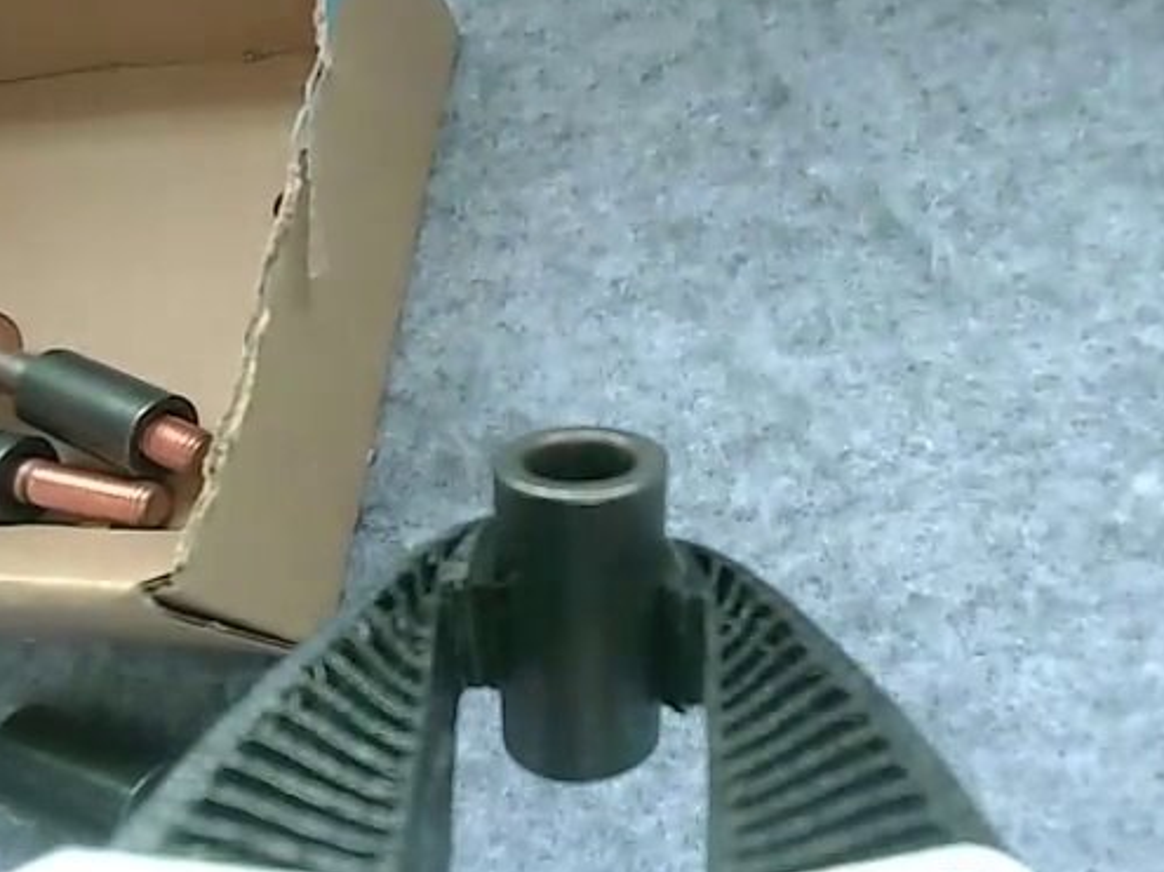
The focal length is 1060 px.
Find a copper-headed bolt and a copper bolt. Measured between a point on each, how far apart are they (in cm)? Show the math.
Copper-headed bolt: pixel (114, 414), depth ≈ 21.0 cm
Copper bolt: pixel (92, 497), depth ≈ 21.0 cm
Gap in the image plane ≈ 1.7 cm
Depth gap = 21.0 − 21.0 = 0.0 cm
Total distance = √(gap in the image plane² + depth gap²) = √(1.7² + 0.0²) = 1.7 cm
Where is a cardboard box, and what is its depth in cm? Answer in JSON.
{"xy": [114, 66], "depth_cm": 28.0}
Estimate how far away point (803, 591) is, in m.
0.182
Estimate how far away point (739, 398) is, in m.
0.200
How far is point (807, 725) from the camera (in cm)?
9.2
